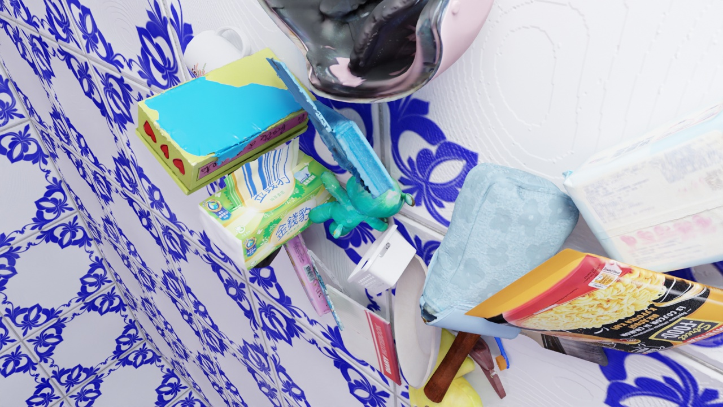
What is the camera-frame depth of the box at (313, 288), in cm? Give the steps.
Edge pixels: (294, 237), (340, 330)
True span across the view ≈ 19.1 cm
Span in the image = √((340 − 294)² + (330 − 237)²) = 104 px
Focal length ≈ 520 px
Distance = focal length × true span ÷ span in the image = 520 × 19.1 ÷ 104 = 95.5 cm
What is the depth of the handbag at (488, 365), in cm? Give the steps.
Edge pixels: (472, 348), (506, 395)
True span across the view ≈ 8.5 cm
Span in the image = √((506 − 472)² + (395 − 348)²) = 58 px
Distance = focal length × true span ÷ span in the image = 520 × 8.5 ÷ 58 = 76.2 cm
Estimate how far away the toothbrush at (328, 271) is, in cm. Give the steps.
Edge pixels: (307, 251), (345, 291)
True span across the view ≈ 9.6 cm
Span in the image = √((345 − 307)² + (291 − 251)²) = 55 px
Distance = focal length × true span ÷ span in the image = 520 × 9.6 ÷ 55 = 90.8 cm
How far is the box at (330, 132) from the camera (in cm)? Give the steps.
Edge pixels: (284, 63), (376, 197)
True span across the view ≈ 19.4 cm
Span in the image = √((376 − 284)² + (197 − 63)²) = 163 px
Distance = focal length × true span ÷ span in the image = 520 × 19.4 ÷ 163 = 61.9 cm
